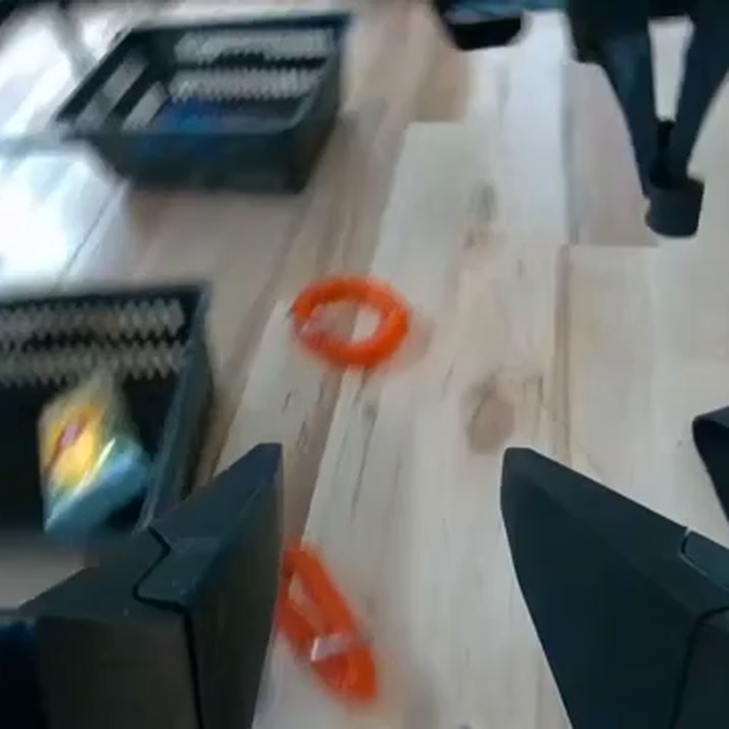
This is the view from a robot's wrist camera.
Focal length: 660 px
Depth aside, aligning with the orange coil needs a move of 0.011 m to the left and 0.096 m down.
